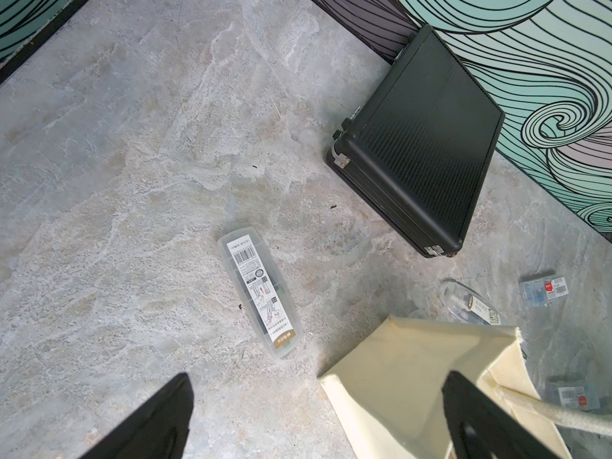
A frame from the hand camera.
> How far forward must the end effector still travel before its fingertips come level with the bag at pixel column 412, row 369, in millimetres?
93 millimetres
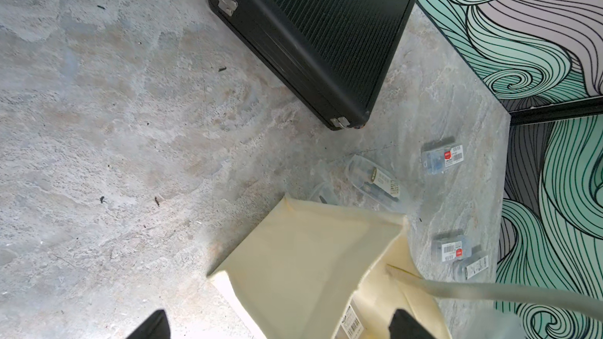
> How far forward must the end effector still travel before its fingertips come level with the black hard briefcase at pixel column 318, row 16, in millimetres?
247 millimetres
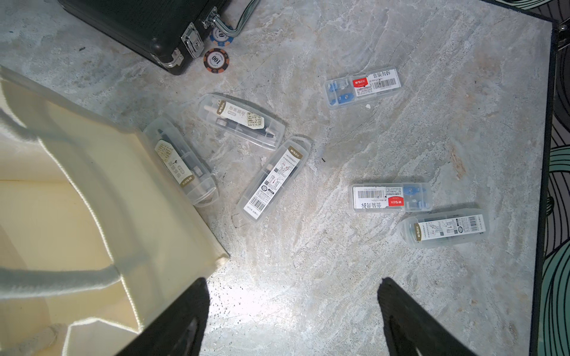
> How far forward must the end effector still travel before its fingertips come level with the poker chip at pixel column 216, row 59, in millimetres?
312 millimetres
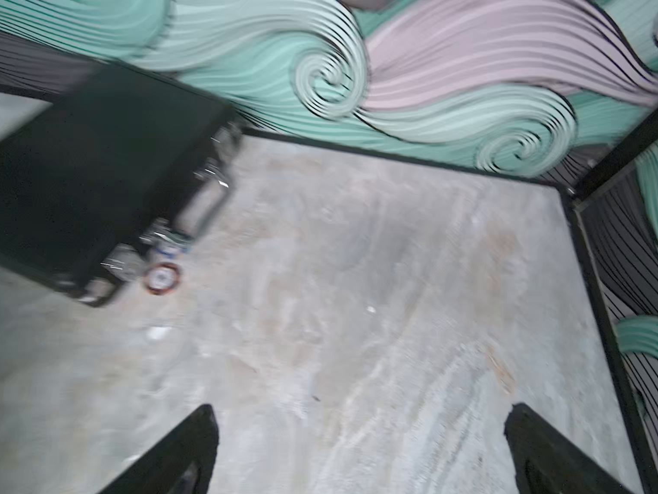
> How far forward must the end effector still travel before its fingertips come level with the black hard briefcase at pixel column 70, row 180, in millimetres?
265 millimetres
